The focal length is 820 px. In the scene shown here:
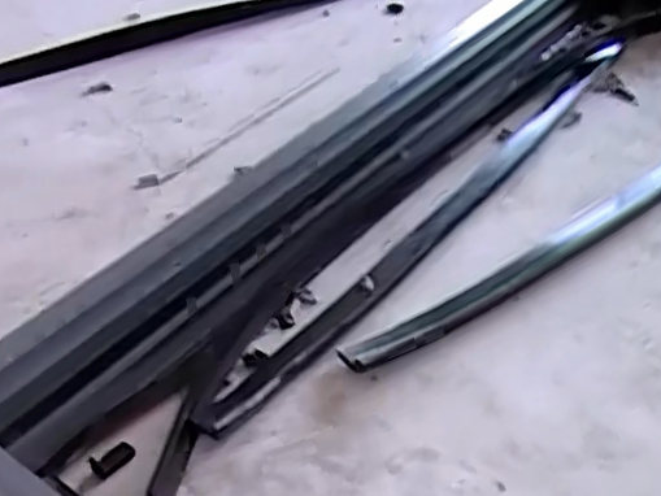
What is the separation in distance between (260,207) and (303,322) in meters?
0.101

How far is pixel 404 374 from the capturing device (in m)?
0.609

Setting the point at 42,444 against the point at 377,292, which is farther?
the point at 377,292

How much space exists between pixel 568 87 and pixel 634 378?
453mm

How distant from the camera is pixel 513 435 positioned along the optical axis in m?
0.564

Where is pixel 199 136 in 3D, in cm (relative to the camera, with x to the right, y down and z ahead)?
(-14.8, -12.5, 92.5)

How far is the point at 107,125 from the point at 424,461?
0.528m

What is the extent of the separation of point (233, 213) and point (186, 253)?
53 mm

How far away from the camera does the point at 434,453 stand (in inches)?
21.92

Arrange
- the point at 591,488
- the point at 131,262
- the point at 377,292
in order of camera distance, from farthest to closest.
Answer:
the point at 377,292 → the point at 131,262 → the point at 591,488

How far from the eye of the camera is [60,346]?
21.01 inches

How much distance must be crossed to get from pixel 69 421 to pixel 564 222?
45.1 cm

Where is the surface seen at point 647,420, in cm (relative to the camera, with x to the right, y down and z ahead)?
(22.2, 12.1, 57.4)

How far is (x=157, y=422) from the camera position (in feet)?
1.887

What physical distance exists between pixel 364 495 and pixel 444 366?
0.126m

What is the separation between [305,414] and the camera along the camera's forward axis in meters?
0.580

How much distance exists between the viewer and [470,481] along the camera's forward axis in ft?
1.757

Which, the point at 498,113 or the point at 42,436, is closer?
the point at 42,436

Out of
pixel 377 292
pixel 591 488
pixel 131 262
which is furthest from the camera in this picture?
pixel 377 292

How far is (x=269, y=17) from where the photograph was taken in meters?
1.140

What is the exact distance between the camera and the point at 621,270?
0.690 meters

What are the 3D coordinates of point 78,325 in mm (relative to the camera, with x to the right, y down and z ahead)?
(-169, 52, 549)
